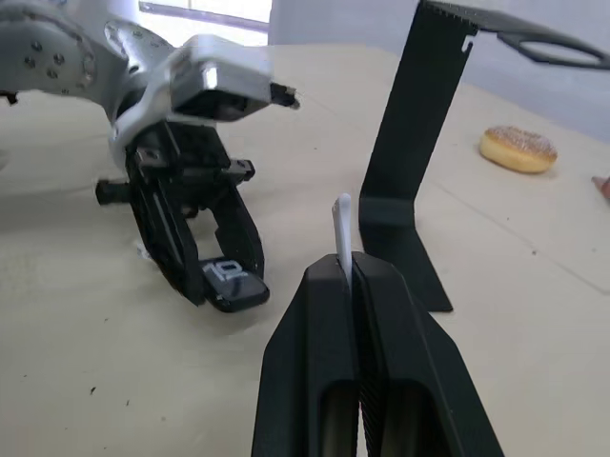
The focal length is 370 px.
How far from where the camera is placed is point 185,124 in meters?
0.222

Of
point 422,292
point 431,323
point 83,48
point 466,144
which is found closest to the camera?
point 431,323

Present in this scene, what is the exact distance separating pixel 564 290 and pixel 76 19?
410mm

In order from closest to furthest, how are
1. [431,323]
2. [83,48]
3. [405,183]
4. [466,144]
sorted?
[431,323]
[83,48]
[405,183]
[466,144]

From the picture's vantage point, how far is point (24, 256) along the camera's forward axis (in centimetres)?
25.5

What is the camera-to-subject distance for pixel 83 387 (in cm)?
19.5

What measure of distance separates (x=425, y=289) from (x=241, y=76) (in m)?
0.203

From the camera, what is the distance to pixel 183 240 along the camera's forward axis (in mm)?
195

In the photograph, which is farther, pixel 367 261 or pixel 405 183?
pixel 405 183

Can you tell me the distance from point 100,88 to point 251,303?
179 millimetres

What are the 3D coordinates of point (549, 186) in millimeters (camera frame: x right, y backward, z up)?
(305, -465, 52)

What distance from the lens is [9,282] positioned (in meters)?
0.237

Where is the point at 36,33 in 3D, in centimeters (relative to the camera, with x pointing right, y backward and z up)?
(-15.9, -21.8, 11.5)

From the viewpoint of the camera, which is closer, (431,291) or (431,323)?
(431,323)

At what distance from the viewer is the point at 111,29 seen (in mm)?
238

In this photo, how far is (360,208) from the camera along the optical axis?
1.123 ft

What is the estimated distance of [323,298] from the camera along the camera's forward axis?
0.070 m

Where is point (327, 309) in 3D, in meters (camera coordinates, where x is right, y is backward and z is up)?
(0.004, -0.068, -0.015)

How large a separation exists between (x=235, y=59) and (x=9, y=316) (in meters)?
0.200

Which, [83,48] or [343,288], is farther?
[83,48]

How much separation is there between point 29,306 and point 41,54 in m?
0.154

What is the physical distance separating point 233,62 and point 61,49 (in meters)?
0.130

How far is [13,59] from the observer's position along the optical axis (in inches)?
8.75
